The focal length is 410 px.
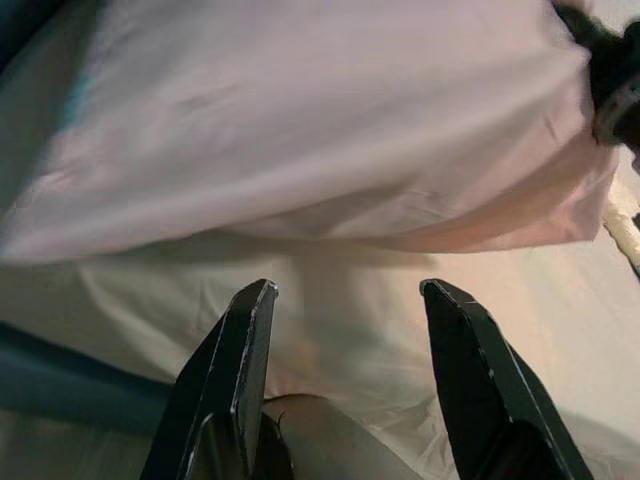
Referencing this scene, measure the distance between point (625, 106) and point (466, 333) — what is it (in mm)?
226

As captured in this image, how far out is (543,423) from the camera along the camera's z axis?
0.213ft

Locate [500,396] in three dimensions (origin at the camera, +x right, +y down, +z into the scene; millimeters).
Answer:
(30, 27, 69)

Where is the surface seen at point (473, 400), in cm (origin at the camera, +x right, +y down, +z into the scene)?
(2.8, 3.1, 7.7)

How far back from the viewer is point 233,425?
0.067m

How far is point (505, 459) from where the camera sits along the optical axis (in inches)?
2.72

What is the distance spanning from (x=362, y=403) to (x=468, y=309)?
0.866 ft

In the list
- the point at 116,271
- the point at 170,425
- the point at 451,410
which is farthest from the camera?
the point at 116,271

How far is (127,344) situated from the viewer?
10.30 inches

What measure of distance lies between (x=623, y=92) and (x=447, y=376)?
8.97 inches

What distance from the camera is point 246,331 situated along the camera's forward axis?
81mm

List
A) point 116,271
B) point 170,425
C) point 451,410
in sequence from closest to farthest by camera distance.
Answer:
point 170,425 < point 451,410 < point 116,271

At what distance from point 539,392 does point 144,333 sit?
24.5cm

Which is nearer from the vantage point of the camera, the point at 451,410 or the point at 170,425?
the point at 170,425

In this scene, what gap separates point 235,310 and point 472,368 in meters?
0.049

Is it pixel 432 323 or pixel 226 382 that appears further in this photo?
pixel 432 323

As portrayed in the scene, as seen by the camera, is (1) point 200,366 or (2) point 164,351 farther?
(2) point 164,351

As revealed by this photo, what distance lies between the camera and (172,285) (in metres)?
0.249

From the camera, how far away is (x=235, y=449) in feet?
0.228

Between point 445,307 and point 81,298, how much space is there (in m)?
0.224

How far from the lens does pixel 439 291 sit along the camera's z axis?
98mm

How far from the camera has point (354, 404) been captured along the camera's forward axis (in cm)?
32.5

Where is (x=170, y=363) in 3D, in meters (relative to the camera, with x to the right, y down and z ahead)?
(-0.102, 0.084, 0.271)
